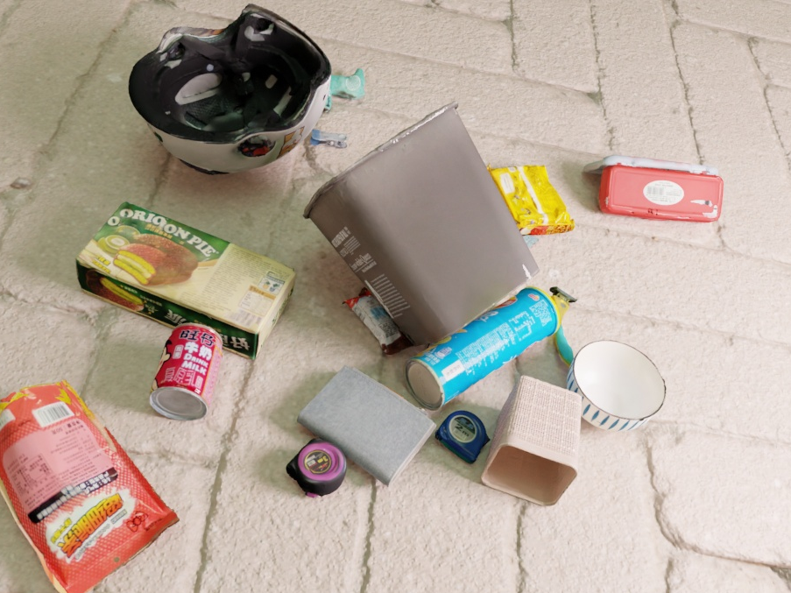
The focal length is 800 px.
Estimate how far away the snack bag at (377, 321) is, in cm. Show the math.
Edges: (356, 295), (400, 351)
Physical size across the line of sight ~ 9.0 cm
Size in pixels = sqrt((400 - 356)**2 + (351 - 295)**2) = 71 px
Distance = focal length * physical size / size in pixels = 800 * 9.0 / 71 = 101.4 cm
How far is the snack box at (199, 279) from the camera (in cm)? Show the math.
Edges: (88, 242), (279, 318)
Physical size across the line of sight ~ 25.3 cm
Size in pixels = sqrt((279 - 88)**2 + (318 - 242)**2) = 206 px
Distance = focal length * physical size / size in pixels = 800 * 25.3 / 206 = 98.3 cm
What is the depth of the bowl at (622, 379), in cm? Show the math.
Edges: (566, 387), (666, 387)
Physical size across the line of sight ~ 12.3 cm
Size in pixels = 666 - 566 = 100 px
Distance = focal length * physical size / size in pixels = 800 * 12.3 / 100 = 98.4 cm
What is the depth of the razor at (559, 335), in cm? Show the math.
Edges: (561, 289), (567, 366)
Physical size across the line of sight ~ 10.2 cm
Size in pixels = sqrt((567 - 561)**2 + (366 - 289)**2) = 77 px
Distance = focal length * physical size / size in pixels = 800 * 10.2 / 77 = 106.0 cm
